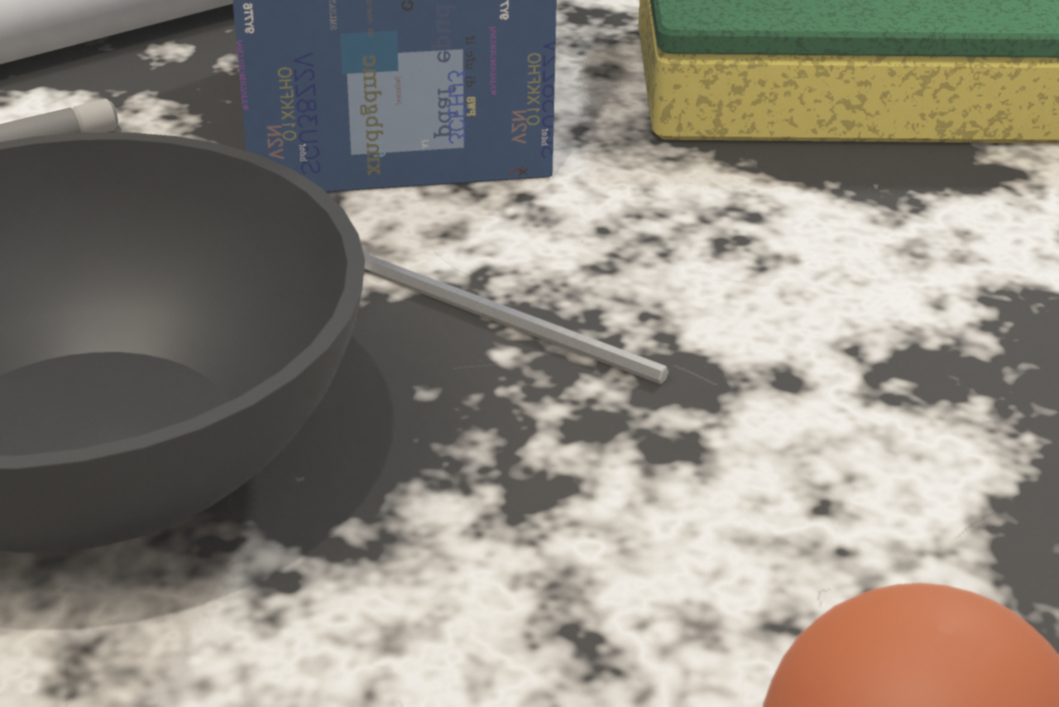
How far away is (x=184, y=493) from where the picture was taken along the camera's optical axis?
0.877ft

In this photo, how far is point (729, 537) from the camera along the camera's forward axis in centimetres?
29.6

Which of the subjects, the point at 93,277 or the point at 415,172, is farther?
the point at 415,172

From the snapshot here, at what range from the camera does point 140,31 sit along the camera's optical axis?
0.461m

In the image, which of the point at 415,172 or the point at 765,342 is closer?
the point at 765,342

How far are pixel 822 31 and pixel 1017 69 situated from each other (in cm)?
4.6

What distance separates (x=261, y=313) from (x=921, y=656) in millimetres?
154

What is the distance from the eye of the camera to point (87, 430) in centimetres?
31.2

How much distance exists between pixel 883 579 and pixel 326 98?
0.164 meters

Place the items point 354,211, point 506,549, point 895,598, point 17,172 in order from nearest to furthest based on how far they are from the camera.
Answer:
point 895,598
point 506,549
point 17,172
point 354,211

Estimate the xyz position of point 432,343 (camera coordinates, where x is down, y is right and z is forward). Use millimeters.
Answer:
(-2, -19, 343)

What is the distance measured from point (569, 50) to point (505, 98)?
0.075 meters

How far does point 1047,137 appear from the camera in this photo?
412mm

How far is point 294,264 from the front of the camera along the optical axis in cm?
32.0

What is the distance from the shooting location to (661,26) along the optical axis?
0.399 meters

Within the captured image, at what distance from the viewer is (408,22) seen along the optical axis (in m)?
0.371

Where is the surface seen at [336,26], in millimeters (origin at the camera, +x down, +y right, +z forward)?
(-69, -41, 368)
